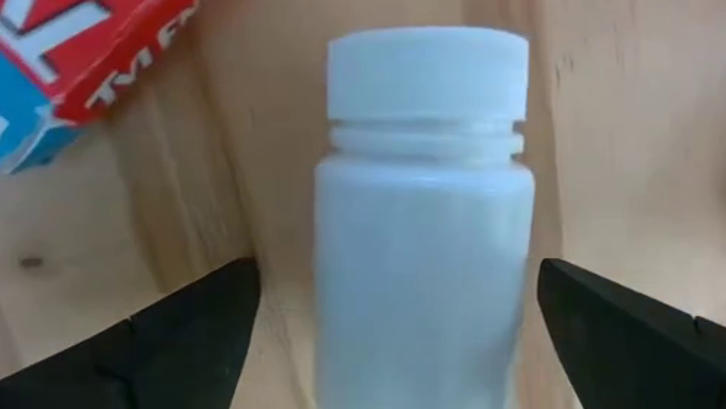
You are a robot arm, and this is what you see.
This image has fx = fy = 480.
**Question:** What are the components, in cm, of the vector that starts at the fingertips and ends at the small white bottle? Use camera axes x right, y down, z forward.
**Answer:** (-0.1, -1.4, -2.9)

